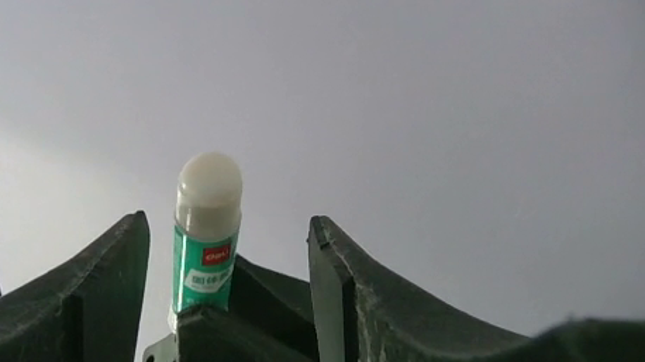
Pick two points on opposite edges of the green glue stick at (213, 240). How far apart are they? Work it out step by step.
Real size ~ 1.8 cm
Opposite edges: (175, 239), (235, 242)
Size in pixels = sqrt((235 - 175)**2 + (242 - 239)**2) = 60 px
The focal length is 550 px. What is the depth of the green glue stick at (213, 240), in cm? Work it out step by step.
Depth = focal length * real size / size in pixels = 550 * 1.8 / 60 = 16.5 cm
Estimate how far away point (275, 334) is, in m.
0.200
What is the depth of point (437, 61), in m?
0.660
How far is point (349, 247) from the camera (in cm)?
11.7
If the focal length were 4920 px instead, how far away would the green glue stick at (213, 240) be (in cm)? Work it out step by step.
Depth = focal length * real size / size in pixels = 4920 * 1.8 / 60 = 147.6 cm
